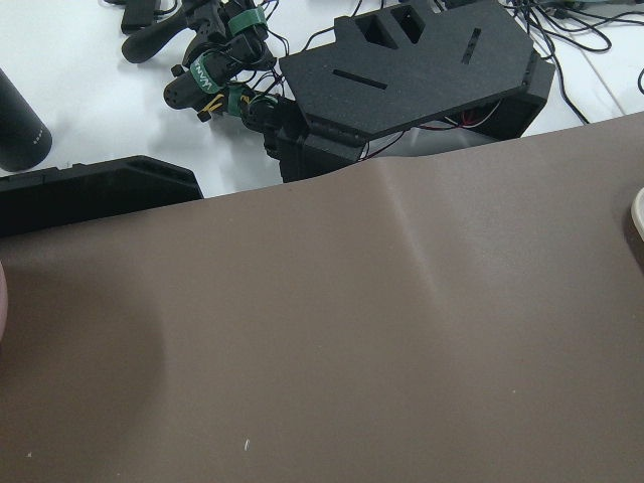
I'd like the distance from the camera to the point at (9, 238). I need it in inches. Around 15.4 inches
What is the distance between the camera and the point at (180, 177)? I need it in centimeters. Around 39.8 centimeters
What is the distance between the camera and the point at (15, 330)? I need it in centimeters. Around 35.4 centimeters
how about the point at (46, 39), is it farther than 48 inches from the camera Nope
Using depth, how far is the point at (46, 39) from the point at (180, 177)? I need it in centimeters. Around 42.5 centimeters
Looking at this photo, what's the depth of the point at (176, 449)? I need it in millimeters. Around 317 millimeters
